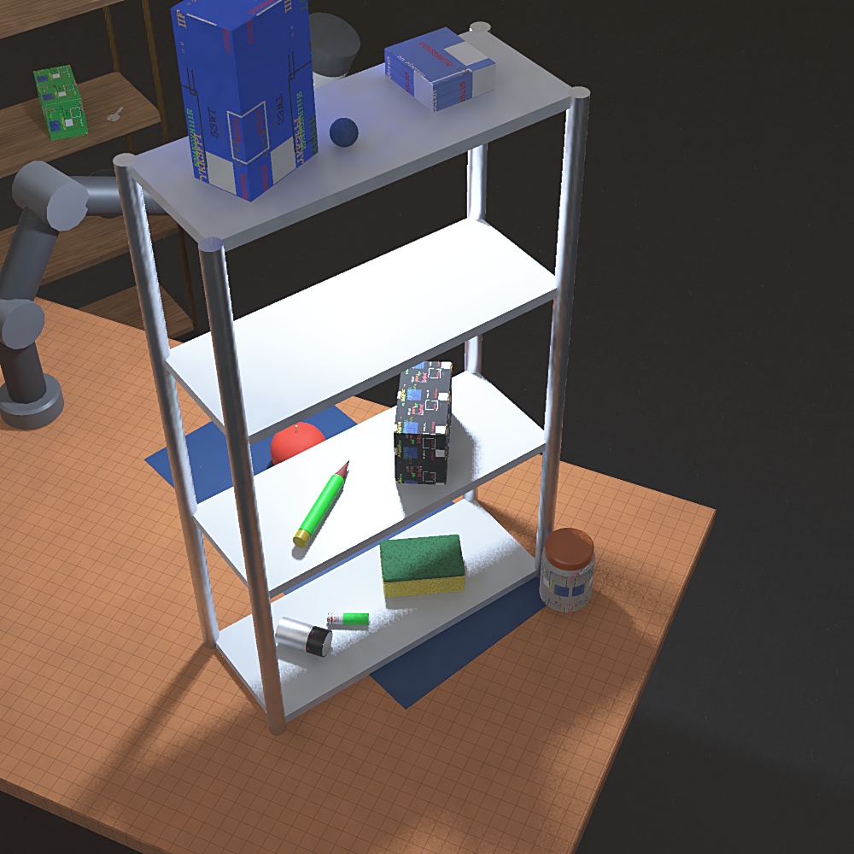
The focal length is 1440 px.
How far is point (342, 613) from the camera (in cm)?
173.8
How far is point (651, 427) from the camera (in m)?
2.879
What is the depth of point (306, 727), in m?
1.655
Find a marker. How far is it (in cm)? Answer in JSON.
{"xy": [320, 507], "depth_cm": 155.4}
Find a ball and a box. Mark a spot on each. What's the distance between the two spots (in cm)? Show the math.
Ball: at (343, 132), depth ≈ 125.1 cm
Box: at (440, 69), depth ≈ 130.8 cm
Offset across the image ≈ 10.9 cm
Depth offset = 130.8 - 125.1 = 5.7 cm
Straight-line distance = sqrt(offset across the image^2 + depth offset^2) = sqrt(10.9^2 + 5.7^2) = 12.3 cm
